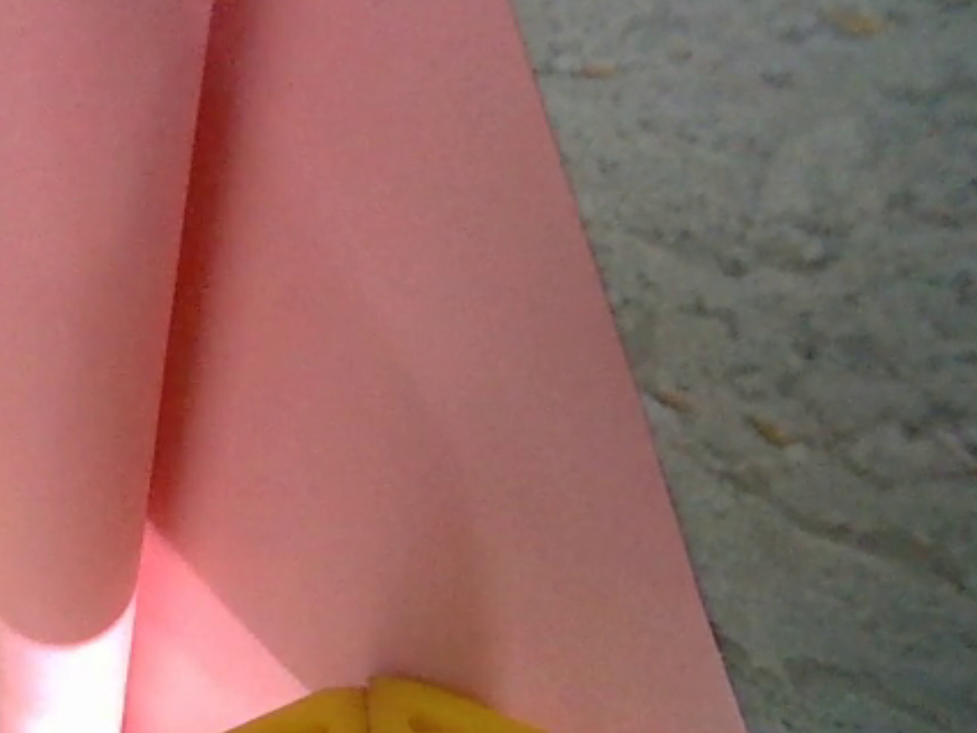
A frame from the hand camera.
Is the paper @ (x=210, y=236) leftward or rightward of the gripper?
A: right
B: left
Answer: B
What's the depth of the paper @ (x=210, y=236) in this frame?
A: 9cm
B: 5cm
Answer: A
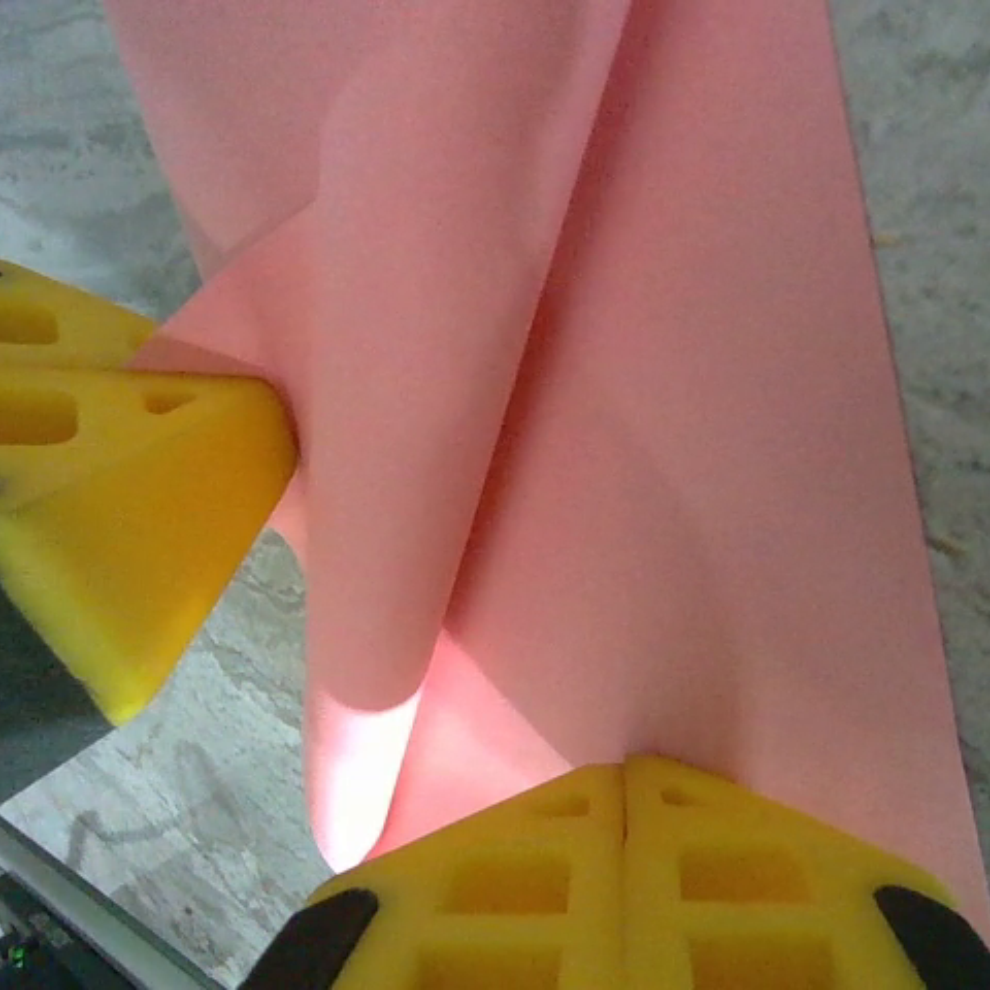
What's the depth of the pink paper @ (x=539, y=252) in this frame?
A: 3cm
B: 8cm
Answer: B
